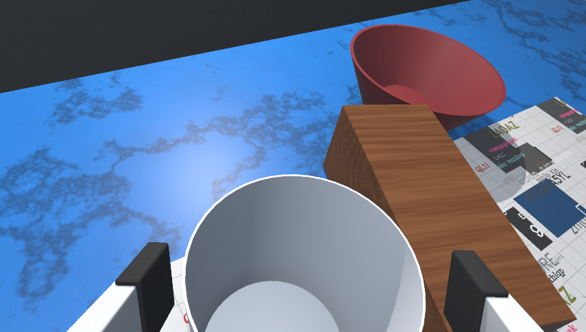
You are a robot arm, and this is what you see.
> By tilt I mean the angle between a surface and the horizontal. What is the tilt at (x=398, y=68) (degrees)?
62
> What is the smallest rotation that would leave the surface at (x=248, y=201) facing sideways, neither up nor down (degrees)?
1
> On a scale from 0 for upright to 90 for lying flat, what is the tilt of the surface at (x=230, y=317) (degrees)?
90
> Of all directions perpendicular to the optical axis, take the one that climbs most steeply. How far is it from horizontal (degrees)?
43
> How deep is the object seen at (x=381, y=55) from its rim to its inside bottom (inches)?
2.5
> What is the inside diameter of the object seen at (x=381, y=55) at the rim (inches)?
6.6
